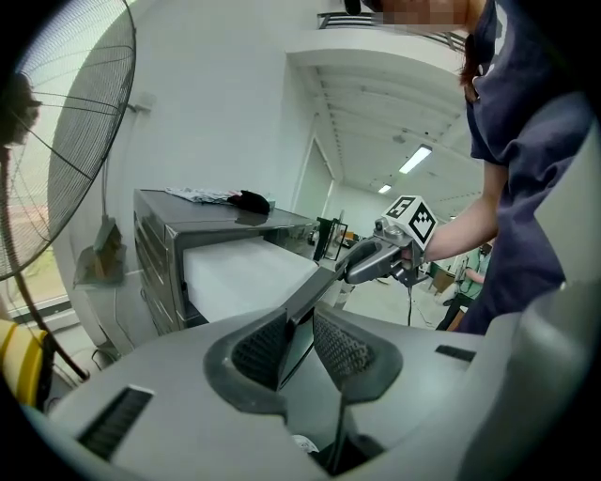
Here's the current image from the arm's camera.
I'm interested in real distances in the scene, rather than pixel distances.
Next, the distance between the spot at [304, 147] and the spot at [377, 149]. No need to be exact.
2.3 m.

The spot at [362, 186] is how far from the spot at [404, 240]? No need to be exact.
6.2 m.

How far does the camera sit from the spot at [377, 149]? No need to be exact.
3.1 m.

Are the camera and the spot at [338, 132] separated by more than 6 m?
No.

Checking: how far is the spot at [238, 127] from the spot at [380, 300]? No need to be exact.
3.7 m.

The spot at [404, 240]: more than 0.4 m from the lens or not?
No.

